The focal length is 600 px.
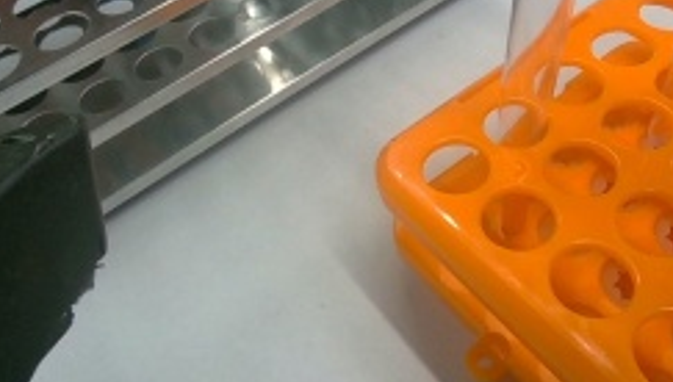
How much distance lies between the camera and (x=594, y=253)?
140 mm

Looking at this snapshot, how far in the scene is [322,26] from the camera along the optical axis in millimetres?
253

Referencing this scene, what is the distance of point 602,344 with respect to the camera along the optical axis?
0.126 m

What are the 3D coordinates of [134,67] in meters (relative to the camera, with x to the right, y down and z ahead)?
(-0.076, -0.047, 0.225)

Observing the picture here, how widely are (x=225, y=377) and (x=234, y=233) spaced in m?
0.052

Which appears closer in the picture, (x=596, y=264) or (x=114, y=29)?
(x=596, y=264)

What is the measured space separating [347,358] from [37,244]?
0.418ft

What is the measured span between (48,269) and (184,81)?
0.150 m

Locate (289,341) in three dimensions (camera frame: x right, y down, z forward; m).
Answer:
(-0.015, 0.047, 0.194)

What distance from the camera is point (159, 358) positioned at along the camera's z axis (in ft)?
0.653

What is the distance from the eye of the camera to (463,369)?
178 mm

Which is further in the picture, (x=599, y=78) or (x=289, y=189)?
(x=289, y=189)

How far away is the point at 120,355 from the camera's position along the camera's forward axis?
0.202 m

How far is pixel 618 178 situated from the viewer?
0.149 metres

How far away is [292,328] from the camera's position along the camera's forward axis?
196 millimetres

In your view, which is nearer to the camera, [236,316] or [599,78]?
[599,78]

